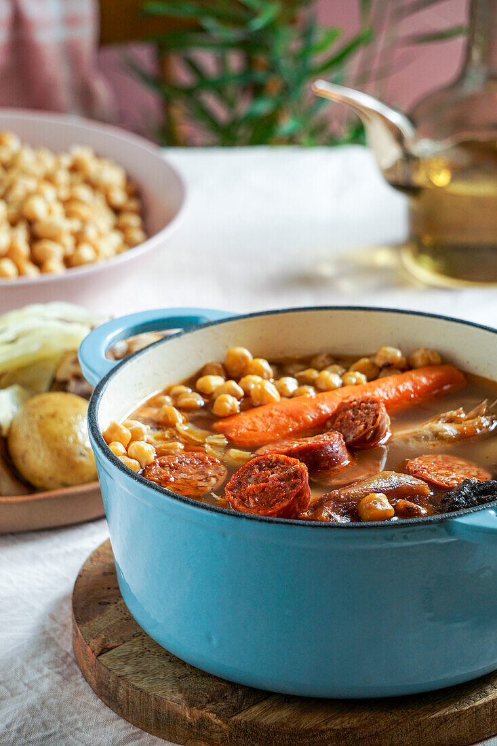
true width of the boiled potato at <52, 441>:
53 mm
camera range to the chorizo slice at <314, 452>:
609 mm
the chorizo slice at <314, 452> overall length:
46 mm
